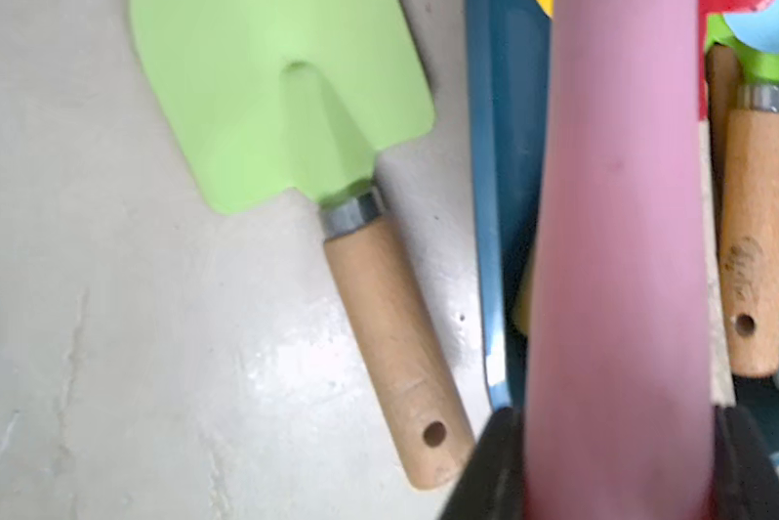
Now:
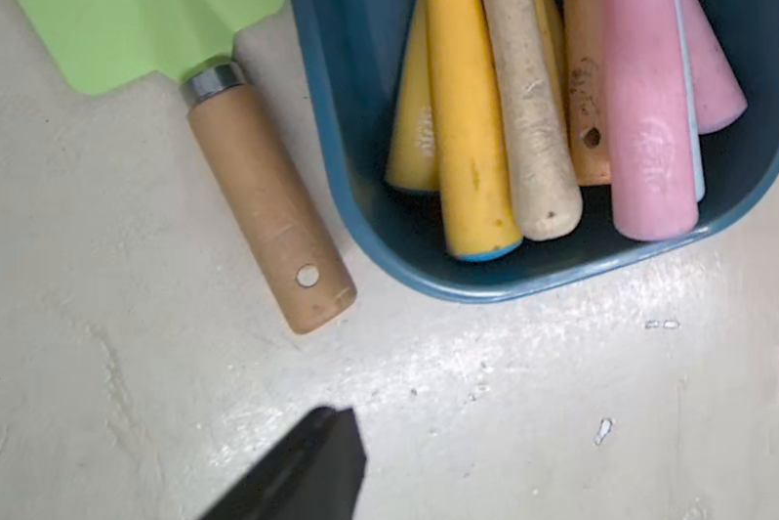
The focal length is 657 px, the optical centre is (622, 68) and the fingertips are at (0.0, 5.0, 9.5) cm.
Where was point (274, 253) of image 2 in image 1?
[403, 406]
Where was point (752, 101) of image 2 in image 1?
out of view
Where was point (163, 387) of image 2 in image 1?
[263, 497]
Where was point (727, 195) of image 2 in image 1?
out of view
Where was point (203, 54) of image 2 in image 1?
[345, 177]
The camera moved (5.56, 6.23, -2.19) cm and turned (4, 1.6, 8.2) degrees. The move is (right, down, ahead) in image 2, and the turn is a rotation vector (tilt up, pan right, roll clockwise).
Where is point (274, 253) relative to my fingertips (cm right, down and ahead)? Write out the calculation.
In image 1: (403, 406)
Lens distortion: small
With the camera's turn undone = (403, 406) rotated by (-4, -1.6, -8.2) degrees = (429, 501)
Parallax in y = 501 − 253 = 248 px
Pixels from centre = 501 − 68 = 433 px
Depth = (focal length × move down − pixels from centre × move ahead) ÷ parallax = (657 × 6.23 − 433 × (-2.19)) ÷ 248 = (4093.11 − (-948.27)) ÷ 248 = 5041.38 ÷ 248 = 20.3 cm
Right of the camera ≈ -10.7 cm
Down from the camera ≈ 5.3 cm
From the fingertips = (right, down, depth) − fingertips = (-10.7, 5.3, 20.3) − (0.0, 5.0, 9.5) = (-10.7, 0.3, 10.8) cm
Between the fingers? no
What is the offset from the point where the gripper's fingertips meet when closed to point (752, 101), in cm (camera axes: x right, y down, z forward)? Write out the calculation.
In image 1: out of view, so can't triangulate
Depth by eye ≈ 25.4 cm
Right of the camera = (x − centre x) × depth ÷ focal length = (752 − 622) × 25.4 ÷ 657 = 5.0 cm
Down from the camera = (y − centre y) × depth ÷ focal length = (101 − 68) × 25.4 ÷ 657 = 1.3 cm
From the fingertips = (right, down, depth) − fingertips = (5.0, 1.3, 25.4) − (0.0, 5.0, 9.5) = (5.0, -3.7, 15.9) cm
Between the fingers? no
